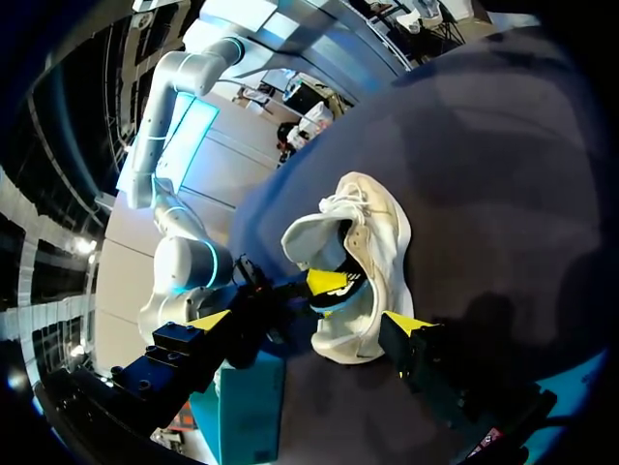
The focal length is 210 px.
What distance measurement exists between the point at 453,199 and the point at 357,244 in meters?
0.16

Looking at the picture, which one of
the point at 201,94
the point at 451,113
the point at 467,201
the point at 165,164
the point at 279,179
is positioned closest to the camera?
the point at 467,201

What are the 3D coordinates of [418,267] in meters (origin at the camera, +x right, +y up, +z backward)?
(0.145, -0.040, -0.239)

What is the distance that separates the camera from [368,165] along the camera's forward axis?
1.232ft

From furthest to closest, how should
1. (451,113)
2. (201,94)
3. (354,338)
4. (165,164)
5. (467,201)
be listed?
(165,164), (201,94), (451,113), (467,201), (354,338)

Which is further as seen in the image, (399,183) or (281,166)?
(281,166)

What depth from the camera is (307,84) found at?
2157mm

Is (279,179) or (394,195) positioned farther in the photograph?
(279,179)

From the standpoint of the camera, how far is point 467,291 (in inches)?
6.88

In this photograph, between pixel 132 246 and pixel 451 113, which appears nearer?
pixel 451 113

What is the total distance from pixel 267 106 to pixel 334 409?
3230 millimetres

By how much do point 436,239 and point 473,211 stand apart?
6.4cm

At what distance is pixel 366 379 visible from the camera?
0.23 m

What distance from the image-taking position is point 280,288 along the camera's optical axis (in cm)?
21.8

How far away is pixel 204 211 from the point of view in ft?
6.70

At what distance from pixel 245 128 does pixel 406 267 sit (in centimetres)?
295.8

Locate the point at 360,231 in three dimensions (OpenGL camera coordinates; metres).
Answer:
(0.056, 0.007, -0.211)

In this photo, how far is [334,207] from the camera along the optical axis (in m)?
0.25

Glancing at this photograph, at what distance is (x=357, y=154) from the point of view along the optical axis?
0.42 meters

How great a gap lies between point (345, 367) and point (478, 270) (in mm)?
232

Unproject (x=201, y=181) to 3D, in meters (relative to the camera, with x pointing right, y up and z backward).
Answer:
(-1.200, 0.632, -2.039)

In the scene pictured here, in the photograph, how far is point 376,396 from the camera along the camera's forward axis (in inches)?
8.06

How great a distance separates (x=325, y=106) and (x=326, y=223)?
266.3 centimetres
